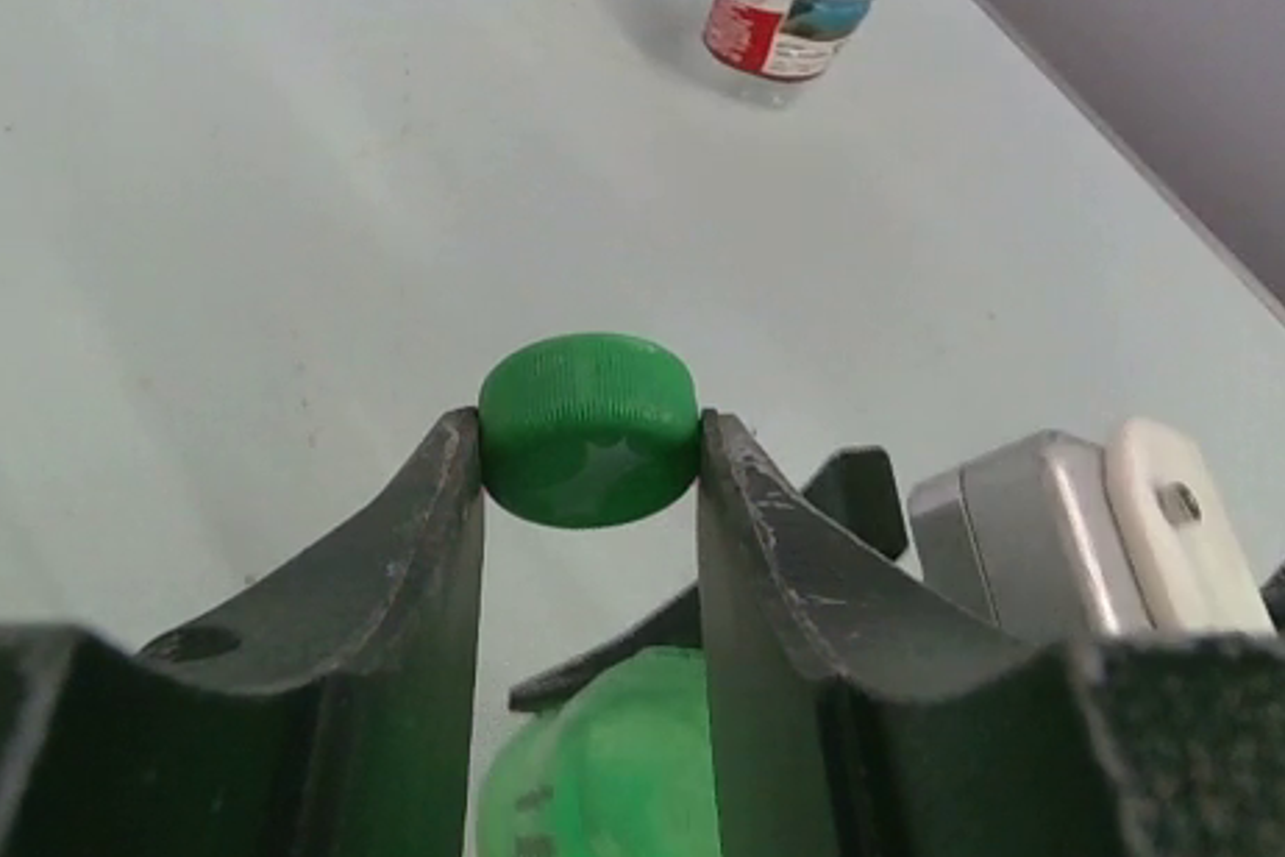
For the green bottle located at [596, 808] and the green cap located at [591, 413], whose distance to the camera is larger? green bottle
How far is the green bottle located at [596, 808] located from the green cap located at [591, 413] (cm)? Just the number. 7.0
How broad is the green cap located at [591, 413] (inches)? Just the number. 1.1
